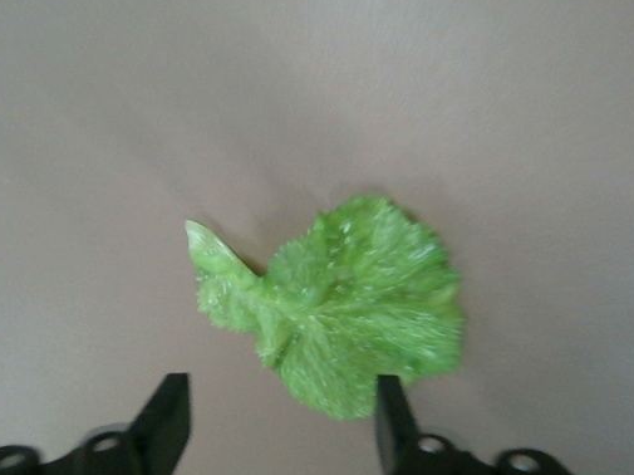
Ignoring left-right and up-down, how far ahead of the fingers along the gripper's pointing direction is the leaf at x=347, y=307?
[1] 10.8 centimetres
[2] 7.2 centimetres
1

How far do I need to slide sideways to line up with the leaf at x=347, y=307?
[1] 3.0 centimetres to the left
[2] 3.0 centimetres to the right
2

